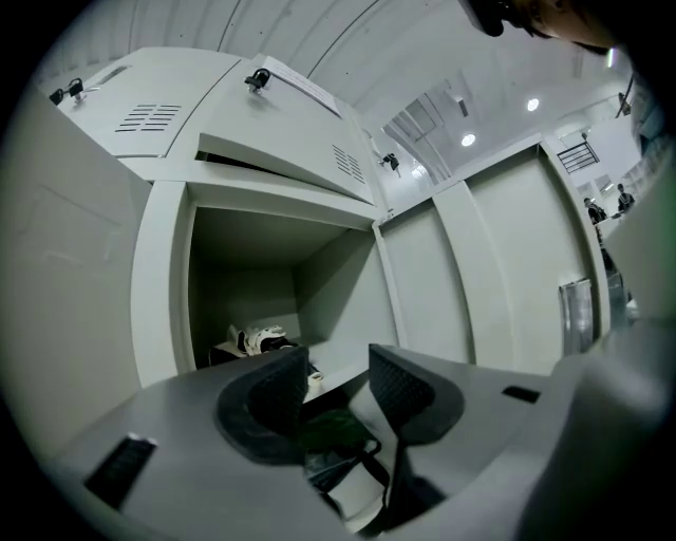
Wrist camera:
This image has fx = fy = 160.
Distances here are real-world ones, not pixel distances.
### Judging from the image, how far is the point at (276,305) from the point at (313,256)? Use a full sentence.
The direct distance between the point at (276,305) and the point at (313,256) works out to 211 millimetres.

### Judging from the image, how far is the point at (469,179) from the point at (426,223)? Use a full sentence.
The direct distance between the point at (469,179) and the point at (426,223) works out to 81 millimetres.

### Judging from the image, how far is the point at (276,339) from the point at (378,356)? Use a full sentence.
The direct distance between the point at (276,339) and the point at (378,356) works out to 152 millimetres.

